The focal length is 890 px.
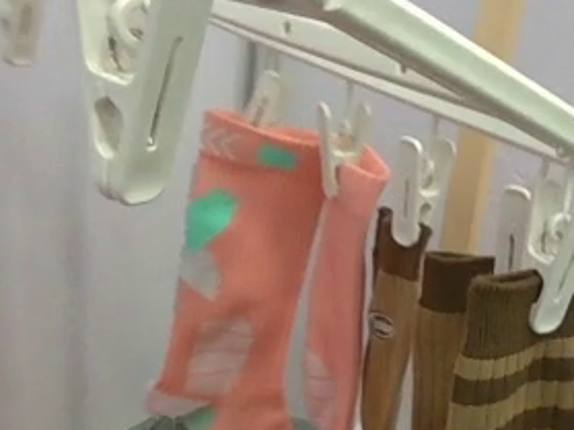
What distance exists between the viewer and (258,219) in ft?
1.807

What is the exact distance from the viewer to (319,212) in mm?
562

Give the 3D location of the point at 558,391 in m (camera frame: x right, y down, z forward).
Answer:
(0.104, 0.068, 0.327)

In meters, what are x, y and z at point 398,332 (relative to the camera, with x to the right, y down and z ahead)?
(0.058, 0.061, 0.454)

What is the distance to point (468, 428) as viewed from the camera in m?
0.318

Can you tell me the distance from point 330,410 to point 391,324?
0.353 feet

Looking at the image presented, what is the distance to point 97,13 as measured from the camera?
0.210 meters

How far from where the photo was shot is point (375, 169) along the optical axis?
471 mm

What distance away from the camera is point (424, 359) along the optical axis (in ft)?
1.355

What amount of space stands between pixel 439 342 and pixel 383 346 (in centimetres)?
6.8

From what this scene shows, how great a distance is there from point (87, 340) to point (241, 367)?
22.8 cm

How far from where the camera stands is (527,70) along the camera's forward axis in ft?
2.529

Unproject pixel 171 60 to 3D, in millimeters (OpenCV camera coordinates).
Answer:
(-23, -32, 200)

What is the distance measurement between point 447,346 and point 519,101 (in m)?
0.167

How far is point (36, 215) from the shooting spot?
27.40 inches

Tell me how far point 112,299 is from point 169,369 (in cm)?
23.1

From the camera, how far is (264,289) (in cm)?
56.8
